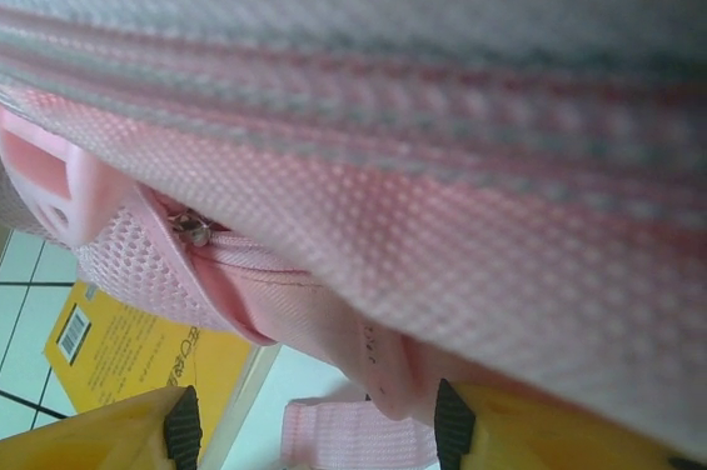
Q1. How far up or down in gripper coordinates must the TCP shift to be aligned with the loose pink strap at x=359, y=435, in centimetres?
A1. 9.1 down

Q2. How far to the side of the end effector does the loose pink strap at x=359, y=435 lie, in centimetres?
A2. 1.9 right

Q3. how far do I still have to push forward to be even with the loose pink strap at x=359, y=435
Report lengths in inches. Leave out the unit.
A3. 2.8

